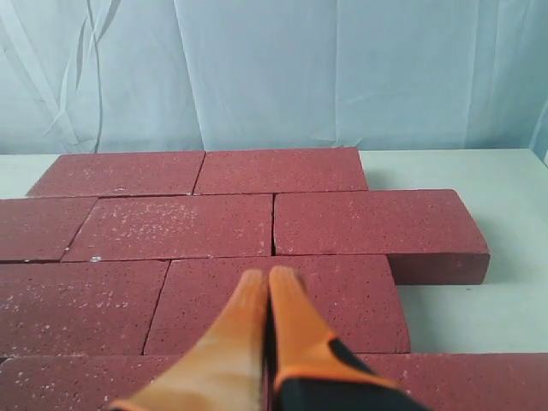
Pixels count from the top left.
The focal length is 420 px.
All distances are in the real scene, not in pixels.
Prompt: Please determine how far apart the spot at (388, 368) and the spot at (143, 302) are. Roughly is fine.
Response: They're about 24 centimetres apart.

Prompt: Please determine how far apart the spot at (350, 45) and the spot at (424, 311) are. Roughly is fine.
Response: They're about 41 centimetres apart.

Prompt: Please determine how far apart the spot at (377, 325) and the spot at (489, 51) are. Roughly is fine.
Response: They're about 48 centimetres apart.

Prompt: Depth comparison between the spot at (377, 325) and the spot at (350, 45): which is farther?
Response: The farther one is the spot at (350, 45).

